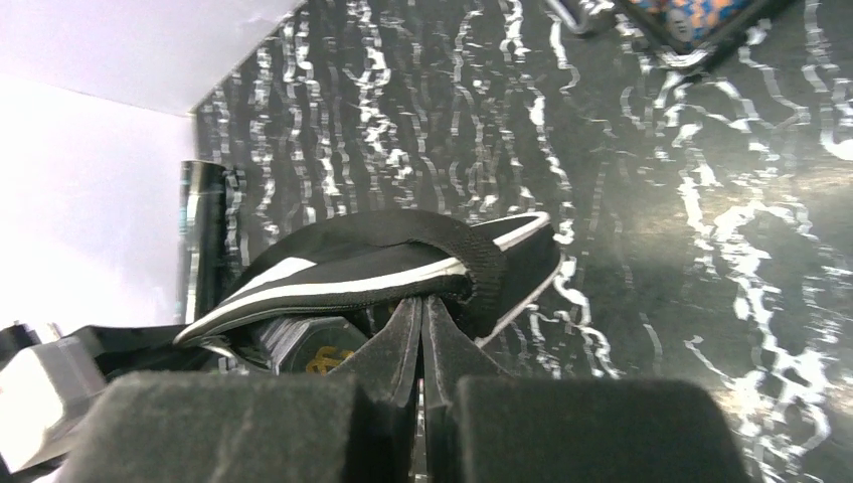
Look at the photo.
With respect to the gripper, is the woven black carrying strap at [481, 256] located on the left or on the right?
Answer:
Right
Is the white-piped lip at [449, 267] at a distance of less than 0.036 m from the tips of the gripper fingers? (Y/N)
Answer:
Y
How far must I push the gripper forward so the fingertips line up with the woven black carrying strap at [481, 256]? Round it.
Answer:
1 cm
